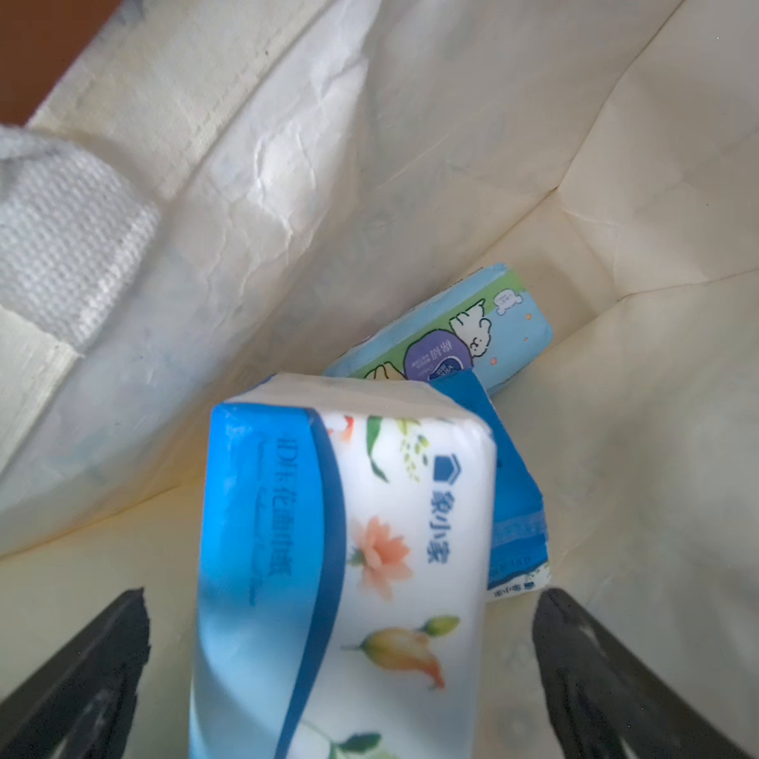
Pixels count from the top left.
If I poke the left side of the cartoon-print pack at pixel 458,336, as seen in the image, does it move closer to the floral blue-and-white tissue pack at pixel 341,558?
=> No
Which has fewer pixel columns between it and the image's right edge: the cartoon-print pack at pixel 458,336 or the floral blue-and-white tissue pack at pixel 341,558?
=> The cartoon-print pack
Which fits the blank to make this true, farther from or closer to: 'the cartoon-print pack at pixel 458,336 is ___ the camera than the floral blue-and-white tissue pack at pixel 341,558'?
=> Farther from
